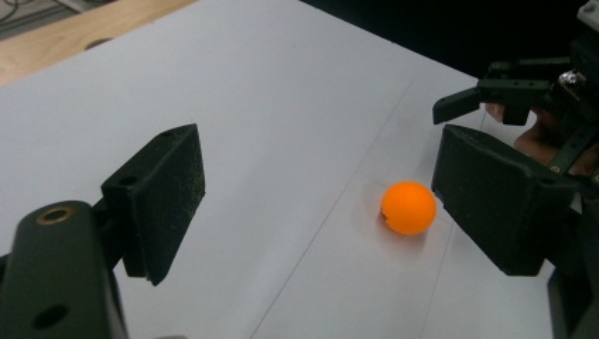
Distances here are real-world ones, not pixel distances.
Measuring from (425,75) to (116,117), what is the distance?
0.360 m

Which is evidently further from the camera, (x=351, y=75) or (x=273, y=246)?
(x=351, y=75)

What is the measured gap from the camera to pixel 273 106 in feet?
1.013

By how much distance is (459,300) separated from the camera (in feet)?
0.709

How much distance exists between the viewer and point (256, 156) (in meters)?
0.265

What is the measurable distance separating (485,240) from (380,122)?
255 millimetres

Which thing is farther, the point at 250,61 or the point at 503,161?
the point at 250,61

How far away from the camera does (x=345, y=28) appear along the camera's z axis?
0.436m

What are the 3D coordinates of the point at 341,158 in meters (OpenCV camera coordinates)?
(0.040, -0.009, 0.281)

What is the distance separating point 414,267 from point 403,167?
0.099 meters

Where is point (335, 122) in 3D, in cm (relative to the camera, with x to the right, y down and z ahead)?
(3.8, -4.8, 31.1)

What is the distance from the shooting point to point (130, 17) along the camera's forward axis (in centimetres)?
40.4

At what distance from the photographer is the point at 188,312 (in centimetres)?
18.1

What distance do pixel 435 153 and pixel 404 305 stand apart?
0.164 m

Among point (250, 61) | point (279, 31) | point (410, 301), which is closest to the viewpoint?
point (410, 301)

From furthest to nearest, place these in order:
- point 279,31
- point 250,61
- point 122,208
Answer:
point 279,31 → point 250,61 → point 122,208

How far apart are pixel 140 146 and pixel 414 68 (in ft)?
1.120

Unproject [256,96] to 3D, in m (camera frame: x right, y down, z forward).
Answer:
(-0.043, -0.074, 0.314)

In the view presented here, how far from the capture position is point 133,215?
67 millimetres

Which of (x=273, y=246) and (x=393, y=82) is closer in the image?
(x=273, y=246)

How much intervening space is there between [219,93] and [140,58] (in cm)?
9.9

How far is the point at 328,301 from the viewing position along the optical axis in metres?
0.200

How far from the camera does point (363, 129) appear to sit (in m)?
0.312
